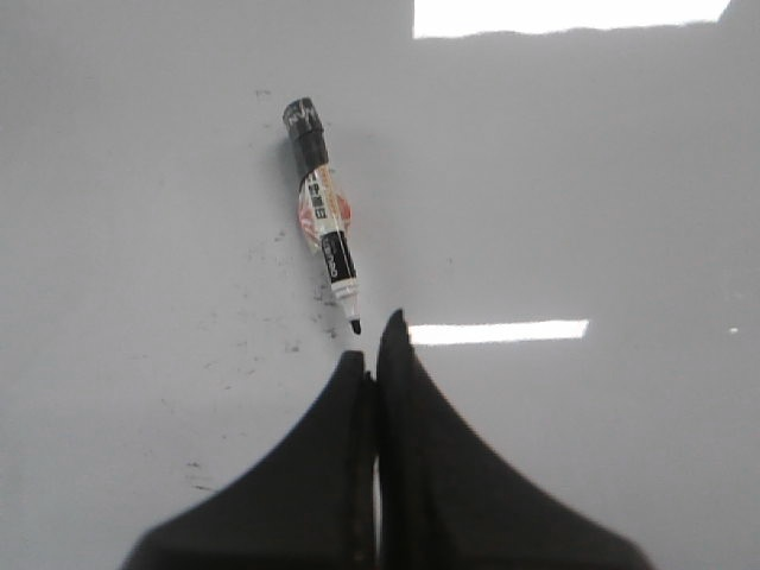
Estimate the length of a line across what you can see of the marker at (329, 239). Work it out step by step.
Actual size ~ 12.5 cm
Edges: (297, 100), (347, 317)
Apparent size = sqrt((347 - 297)**2 + (317 - 100)**2) = 223 px
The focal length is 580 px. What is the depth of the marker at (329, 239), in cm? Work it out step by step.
Depth = focal length * actual size / apparent size = 580 * 12.5 / 223 = 32.5 cm
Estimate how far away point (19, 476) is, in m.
0.317
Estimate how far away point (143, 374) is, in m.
0.328
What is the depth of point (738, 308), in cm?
34.7
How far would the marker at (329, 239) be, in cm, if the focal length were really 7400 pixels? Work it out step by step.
Depth = focal length * actual size / apparent size = 7400 * 12.5 / 223 = 414.8 cm
